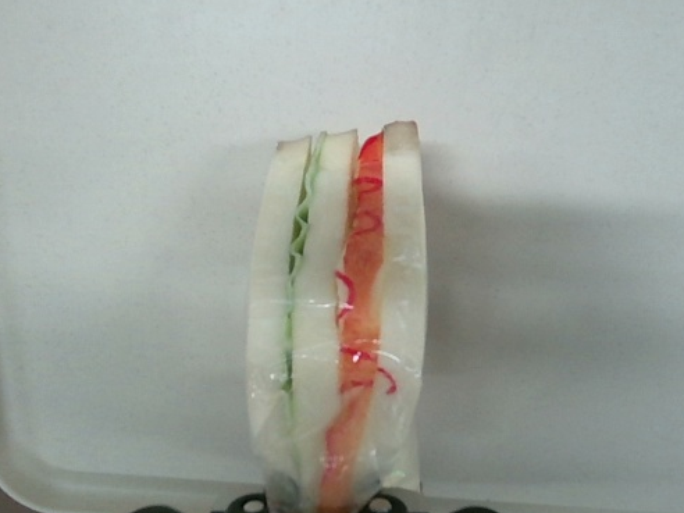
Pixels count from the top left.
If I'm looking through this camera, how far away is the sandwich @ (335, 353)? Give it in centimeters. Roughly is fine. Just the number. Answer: 13
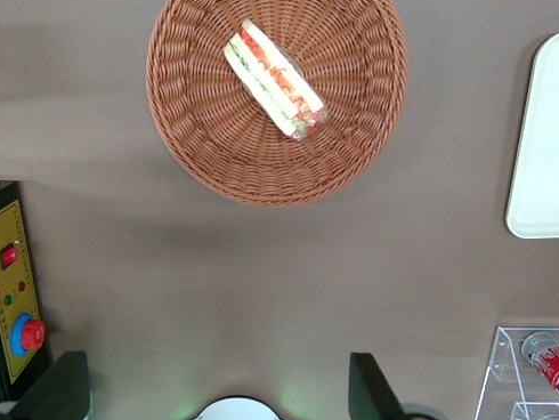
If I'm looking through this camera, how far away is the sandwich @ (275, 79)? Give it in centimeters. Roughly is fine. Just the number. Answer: 46
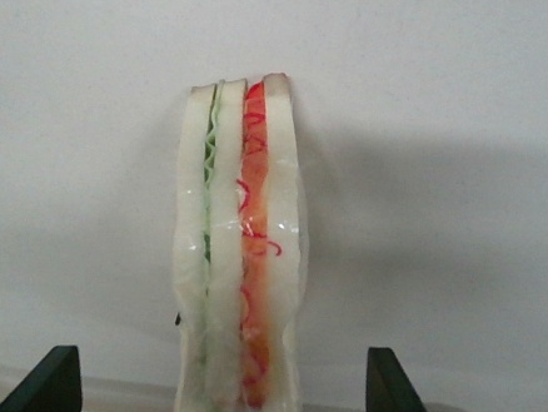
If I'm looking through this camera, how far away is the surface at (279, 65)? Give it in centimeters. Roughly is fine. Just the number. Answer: 23
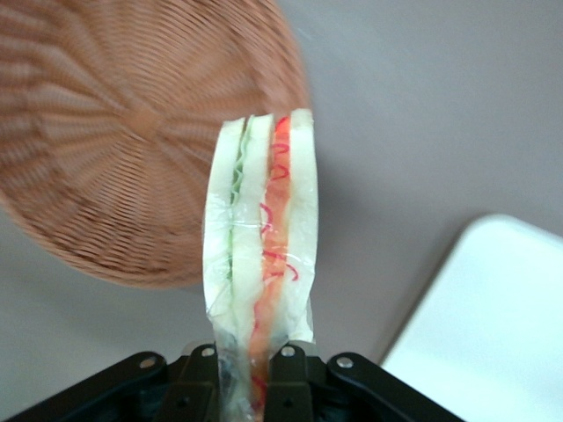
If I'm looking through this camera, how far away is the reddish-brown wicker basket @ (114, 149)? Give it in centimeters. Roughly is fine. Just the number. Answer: 32
